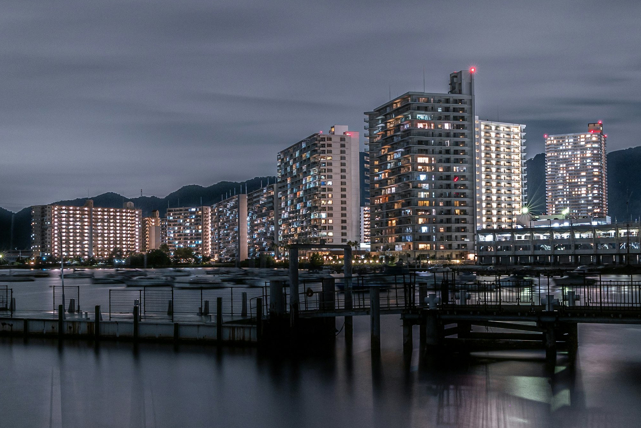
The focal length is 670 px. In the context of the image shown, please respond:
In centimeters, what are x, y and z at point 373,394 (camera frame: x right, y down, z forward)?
(184, 616, 2245)

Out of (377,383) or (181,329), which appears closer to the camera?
(377,383)

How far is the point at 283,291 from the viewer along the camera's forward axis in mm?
32739

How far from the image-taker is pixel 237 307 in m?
62.4

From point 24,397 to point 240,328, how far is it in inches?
415

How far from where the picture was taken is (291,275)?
31307 mm

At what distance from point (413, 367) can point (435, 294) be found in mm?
5342

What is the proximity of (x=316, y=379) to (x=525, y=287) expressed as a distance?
18.5 m

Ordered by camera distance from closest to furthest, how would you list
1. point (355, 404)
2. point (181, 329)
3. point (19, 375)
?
point (355, 404) < point (19, 375) < point (181, 329)

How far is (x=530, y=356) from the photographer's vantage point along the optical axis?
28.4 meters

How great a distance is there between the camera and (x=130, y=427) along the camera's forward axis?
19.6 meters

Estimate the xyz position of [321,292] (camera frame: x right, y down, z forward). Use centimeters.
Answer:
(12, 389, 3247)

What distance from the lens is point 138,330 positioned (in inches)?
1348

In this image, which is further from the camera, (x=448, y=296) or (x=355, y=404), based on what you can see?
(x=448, y=296)

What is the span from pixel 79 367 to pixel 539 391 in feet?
62.4

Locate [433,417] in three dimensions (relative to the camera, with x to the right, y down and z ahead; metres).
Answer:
(3.32, 5.94, 19.11)

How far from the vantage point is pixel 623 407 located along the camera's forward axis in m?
19.5

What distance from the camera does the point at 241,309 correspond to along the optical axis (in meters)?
49.2

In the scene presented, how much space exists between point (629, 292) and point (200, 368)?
25950 mm

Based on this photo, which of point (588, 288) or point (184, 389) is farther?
point (588, 288)

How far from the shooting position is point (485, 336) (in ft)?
93.6

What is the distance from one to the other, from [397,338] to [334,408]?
621 inches

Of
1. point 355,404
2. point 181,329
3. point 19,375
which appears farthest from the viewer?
point 181,329
